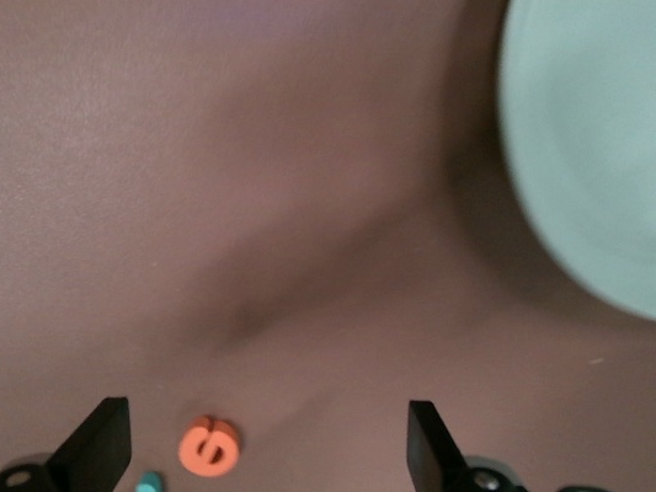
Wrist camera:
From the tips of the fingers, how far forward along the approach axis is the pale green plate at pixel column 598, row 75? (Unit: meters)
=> 0.028 meters forward.
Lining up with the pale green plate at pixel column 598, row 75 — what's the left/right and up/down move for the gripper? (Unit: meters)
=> Move 0.123 meters to the right and 0.119 meters up to align with the pale green plate at pixel column 598, row 75.
